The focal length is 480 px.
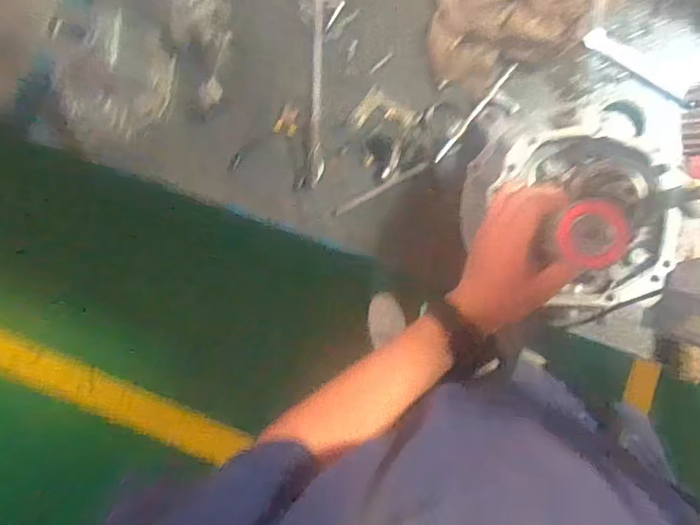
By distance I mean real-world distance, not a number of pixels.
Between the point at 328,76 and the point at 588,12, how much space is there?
0.42 metres

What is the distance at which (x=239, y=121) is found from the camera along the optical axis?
2.444 ft

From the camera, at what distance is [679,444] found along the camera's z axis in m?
1.30

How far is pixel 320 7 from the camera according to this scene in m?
0.73

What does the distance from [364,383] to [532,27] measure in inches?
23.71

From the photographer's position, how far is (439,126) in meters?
0.72

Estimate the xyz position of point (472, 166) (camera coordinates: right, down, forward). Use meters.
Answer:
(0.187, -0.148, 0.701)

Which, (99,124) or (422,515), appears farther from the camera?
(99,124)

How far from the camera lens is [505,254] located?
0.42 m

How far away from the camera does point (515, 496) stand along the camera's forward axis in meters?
0.32

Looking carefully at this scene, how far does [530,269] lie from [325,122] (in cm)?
45.3

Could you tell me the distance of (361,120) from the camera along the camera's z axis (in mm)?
738

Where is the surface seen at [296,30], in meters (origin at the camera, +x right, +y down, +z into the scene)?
(-0.085, -0.371, 0.738)

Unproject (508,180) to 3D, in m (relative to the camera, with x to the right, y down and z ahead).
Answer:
(0.192, -0.100, 0.553)

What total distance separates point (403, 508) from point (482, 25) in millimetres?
680

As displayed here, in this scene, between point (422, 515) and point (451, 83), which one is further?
point (451, 83)

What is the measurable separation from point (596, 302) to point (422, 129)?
0.36 meters

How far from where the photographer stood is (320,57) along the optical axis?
74.3 centimetres

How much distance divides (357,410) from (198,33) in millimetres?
606

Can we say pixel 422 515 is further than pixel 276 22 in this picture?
No

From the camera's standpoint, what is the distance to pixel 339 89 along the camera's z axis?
743 millimetres
